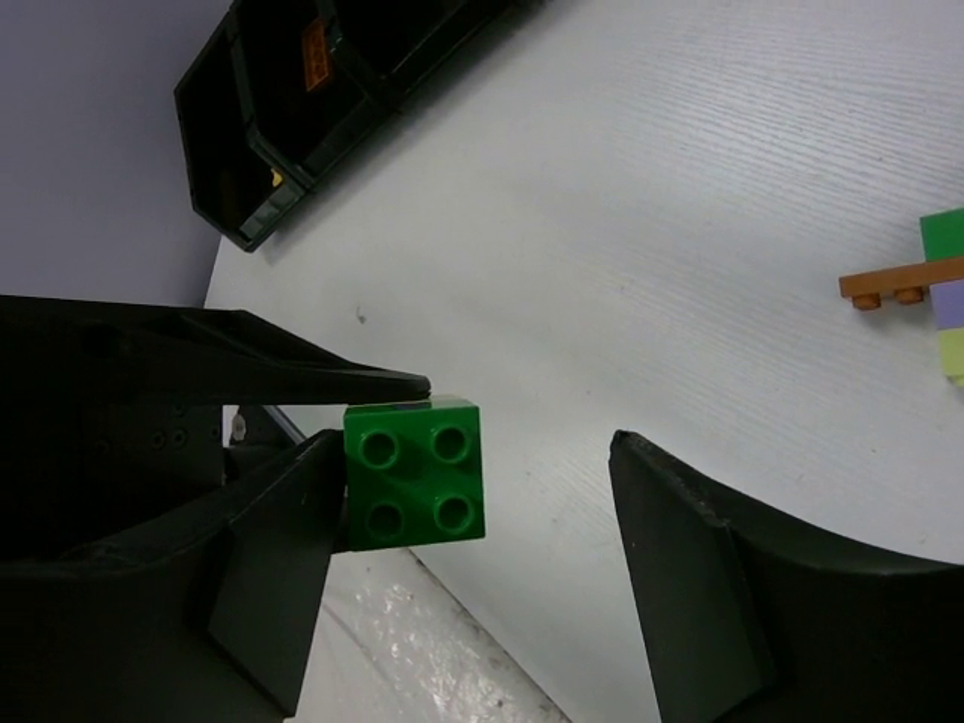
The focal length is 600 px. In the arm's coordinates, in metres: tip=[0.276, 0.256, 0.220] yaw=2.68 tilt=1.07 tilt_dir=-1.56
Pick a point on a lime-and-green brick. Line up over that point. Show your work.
Lime-and-green brick: pixel (952, 338)
Going straight down, the gripper lands at: (477, 441)
Error right in the image: about 0.091 m
Error up in the image: about 0.033 m
Image right, in the arm's axes = (cos(yaw), sin(yaw)) = (cos(2.68), sin(2.68)) = (-0.895, 0.445)
Image up, in the arm's axes = (-sin(yaw), cos(yaw)) = (-0.445, -0.895)
Move = error right * image right + error up * image up = 0.091 * (-0.895, 0.445) + 0.033 * (-0.445, -0.895) = (-0.096, 0.011) m
Goal = tip + move = (0.276, 0.256) + (-0.096, 0.011) = (0.180, 0.267) m
Distance to move = sqrt((-0.096)^2 + 0.011^2) = 0.097 m
Already lined up (within 0.02 m)? 0.097 >= 0.02, so no
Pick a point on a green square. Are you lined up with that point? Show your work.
Green square: pixel (413, 452)
Going straight down, the gripper lands at: (477, 441)
Error right in the image: about -0.002 m
Error up in the image: about -0.001 m
Image right, in the arm's axes = (cos(yaw), sin(yaw)) = (cos(2.68), sin(2.68)) = (-0.895, 0.445)
Image up, in the arm's axes = (-sin(yaw), cos(yaw)) = (-0.445, -0.895)
Move = error right * image right + error up * image up = -0.002 * (-0.895, 0.445) + (-0.001) * (-0.445, -0.895) = (0.002, 0.000) m
Goal = tip + move = (0.276, 0.256) + (0.002, 0.000) = (0.278, 0.256) m
Distance to move = sqrt(0.002^2 + 0.000^2) = 0.002 m
Lined up (within 0.02 m)? 0.002 < 0.02, so yes
